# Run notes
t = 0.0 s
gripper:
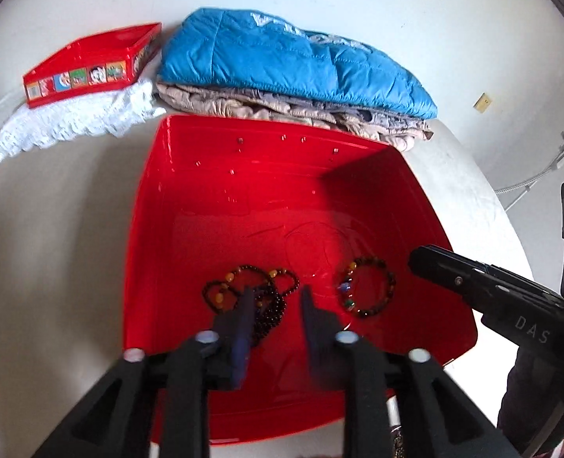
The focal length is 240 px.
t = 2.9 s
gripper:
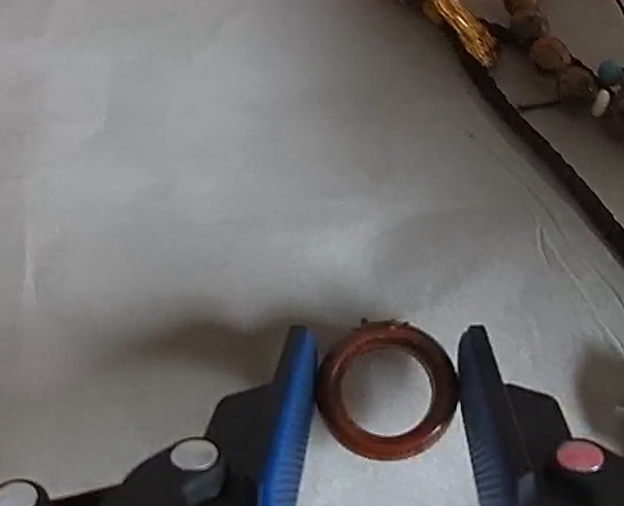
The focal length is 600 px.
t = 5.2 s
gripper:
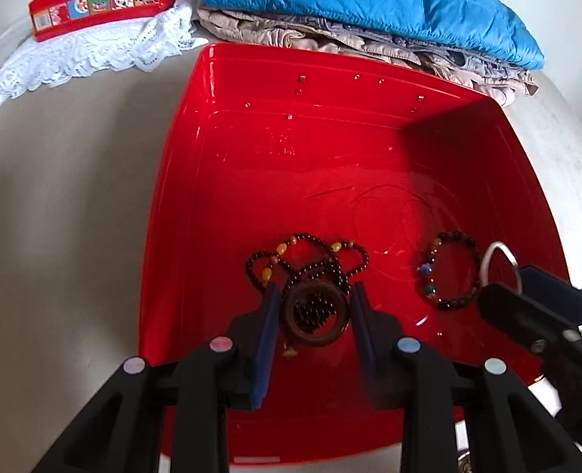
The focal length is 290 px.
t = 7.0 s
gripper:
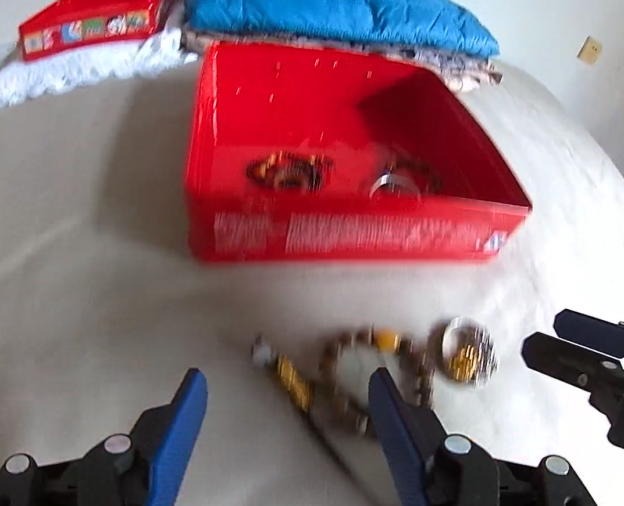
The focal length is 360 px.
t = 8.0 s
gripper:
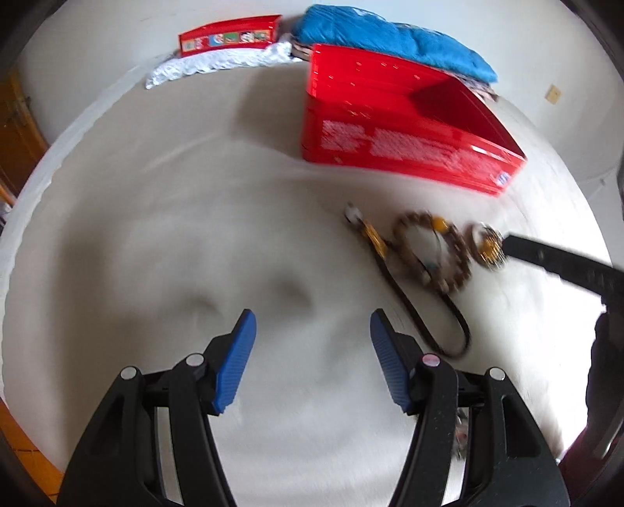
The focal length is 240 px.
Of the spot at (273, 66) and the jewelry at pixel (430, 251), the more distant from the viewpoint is the spot at (273, 66).
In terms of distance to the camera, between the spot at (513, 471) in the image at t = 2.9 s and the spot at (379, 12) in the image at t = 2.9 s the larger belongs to the spot at (379, 12) in the image at t = 2.9 s.
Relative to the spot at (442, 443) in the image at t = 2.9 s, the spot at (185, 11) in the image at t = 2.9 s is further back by 0.037m.
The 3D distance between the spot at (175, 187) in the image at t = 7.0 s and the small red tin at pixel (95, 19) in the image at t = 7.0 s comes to 0.356m.
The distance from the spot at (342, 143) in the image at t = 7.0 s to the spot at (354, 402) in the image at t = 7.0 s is 0.245m.
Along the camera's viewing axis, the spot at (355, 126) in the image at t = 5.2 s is 0.234m out.
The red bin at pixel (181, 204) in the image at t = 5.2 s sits 0.156m from the camera.
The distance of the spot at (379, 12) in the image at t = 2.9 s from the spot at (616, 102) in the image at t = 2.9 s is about 0.074m.
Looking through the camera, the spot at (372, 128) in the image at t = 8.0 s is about 0.173m away.
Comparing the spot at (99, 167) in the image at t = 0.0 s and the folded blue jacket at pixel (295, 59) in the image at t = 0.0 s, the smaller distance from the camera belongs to the spot at (99, 167) in the image at t = 0.0 s.
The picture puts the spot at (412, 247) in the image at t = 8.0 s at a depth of 0.177m.
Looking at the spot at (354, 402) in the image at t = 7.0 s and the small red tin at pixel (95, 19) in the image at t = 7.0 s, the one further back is the small red tin at pixel (95, 19) in the image at t = 7.0 s.
